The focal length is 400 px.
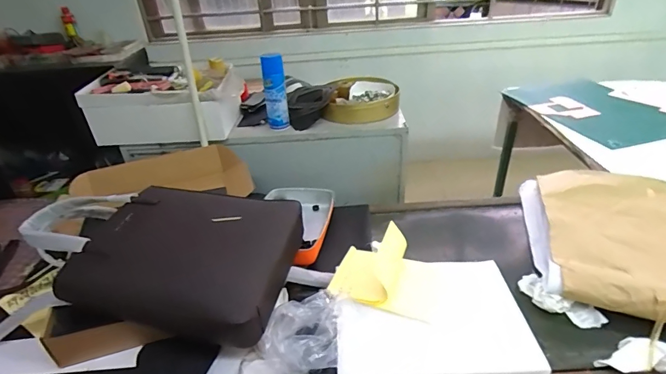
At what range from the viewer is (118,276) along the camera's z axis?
0.709 m

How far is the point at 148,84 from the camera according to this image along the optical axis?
1.179 metres

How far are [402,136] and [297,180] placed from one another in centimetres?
35.5

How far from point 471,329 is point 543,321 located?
0.192 m

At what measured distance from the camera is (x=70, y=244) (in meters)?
0.730

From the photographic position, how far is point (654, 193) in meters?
1.037

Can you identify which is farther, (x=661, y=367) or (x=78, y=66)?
(x=78, y=66)

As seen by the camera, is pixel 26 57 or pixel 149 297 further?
pixel 26 57

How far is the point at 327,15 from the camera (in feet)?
7.468

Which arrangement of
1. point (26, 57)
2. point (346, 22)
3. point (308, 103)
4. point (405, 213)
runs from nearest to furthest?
point (405, 213), point (308, 103), point (26, 57), point (346, 22)

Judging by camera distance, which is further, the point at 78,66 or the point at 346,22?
the point at 346,22

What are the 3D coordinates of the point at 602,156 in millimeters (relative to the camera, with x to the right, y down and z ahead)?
(805, -93, 1192)

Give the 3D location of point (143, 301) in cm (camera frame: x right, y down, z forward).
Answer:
(-32.9, 20.0, 69.4)

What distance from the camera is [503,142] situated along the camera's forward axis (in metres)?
1.823

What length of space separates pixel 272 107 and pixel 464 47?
5.752ft

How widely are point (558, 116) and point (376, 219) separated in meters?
0.883

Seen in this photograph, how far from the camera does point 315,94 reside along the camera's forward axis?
126.3 cm

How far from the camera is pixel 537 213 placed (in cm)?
101.9

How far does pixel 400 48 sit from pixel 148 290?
2.099 metres

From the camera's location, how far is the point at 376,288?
0.752m

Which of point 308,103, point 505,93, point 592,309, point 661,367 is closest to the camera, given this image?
point 661,367

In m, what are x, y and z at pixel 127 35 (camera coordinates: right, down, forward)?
(-1.067, -0.791, 2.074)

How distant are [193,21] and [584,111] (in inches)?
79.71
